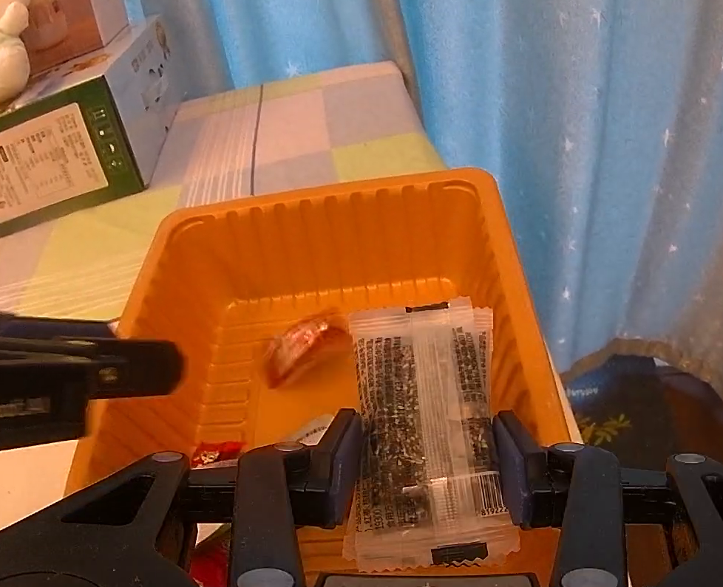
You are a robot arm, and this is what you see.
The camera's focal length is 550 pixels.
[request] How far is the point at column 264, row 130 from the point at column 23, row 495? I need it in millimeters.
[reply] 433 mm
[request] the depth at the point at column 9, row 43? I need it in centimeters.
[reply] 43.4 cm
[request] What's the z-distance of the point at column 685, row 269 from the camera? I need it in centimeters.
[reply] 92.5 cm
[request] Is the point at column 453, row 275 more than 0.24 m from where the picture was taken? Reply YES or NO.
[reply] YES
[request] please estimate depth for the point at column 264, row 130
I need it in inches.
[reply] 22.7 in
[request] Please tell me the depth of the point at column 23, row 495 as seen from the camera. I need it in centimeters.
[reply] 29.0 cm
